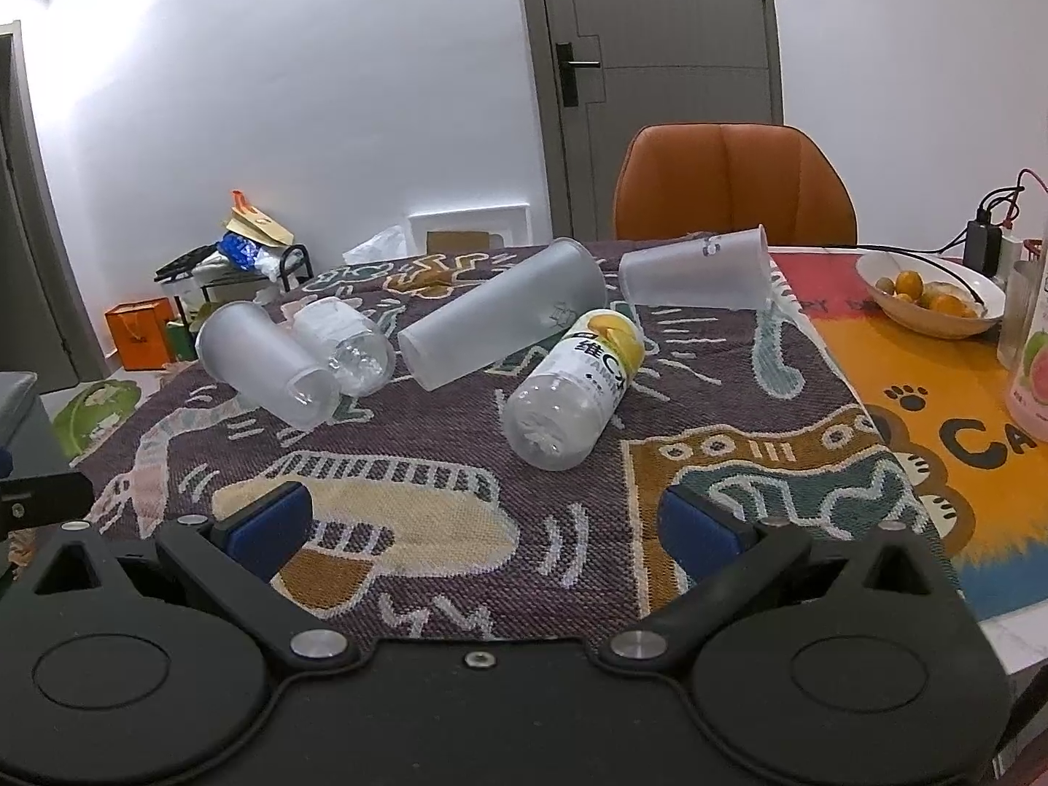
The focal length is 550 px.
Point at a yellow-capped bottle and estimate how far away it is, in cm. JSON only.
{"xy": [575, 396], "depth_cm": 32.2}
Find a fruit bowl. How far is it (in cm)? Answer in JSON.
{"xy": [930, 295], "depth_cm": 43.2}
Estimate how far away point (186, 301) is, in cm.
215.7
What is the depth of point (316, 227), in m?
2.060
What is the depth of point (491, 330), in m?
0.454
